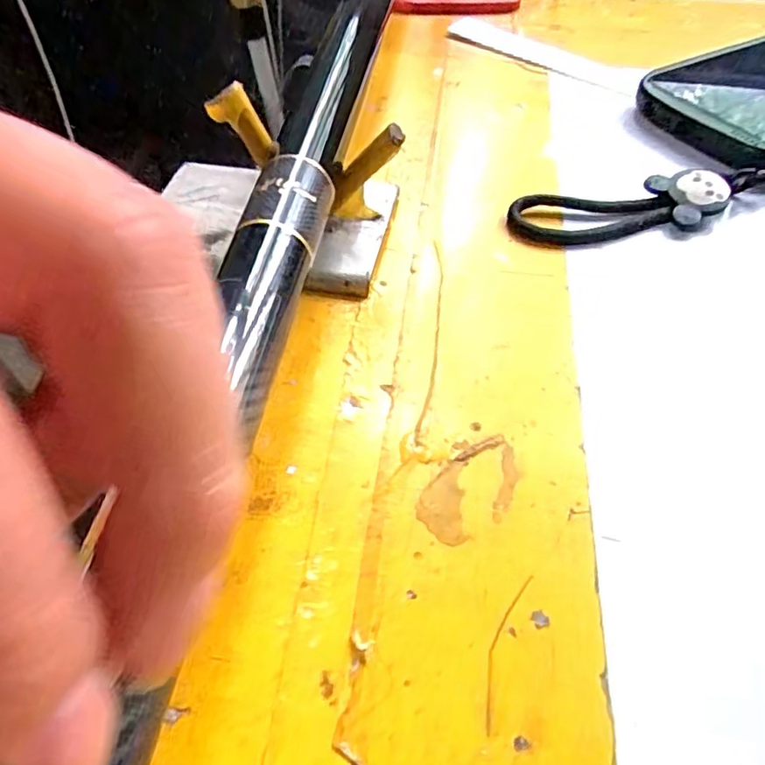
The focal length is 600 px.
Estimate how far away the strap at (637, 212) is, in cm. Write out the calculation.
Edge pixels: (506, 227), (734, 191)
Real size ≈ 8.0 cm
Apparent size = √((734 - 506)² + (227 - 191)²) = 231 px
Distance = focal length · real size / apparent size = 600 · 8.0 / 231 = 20.8 cm
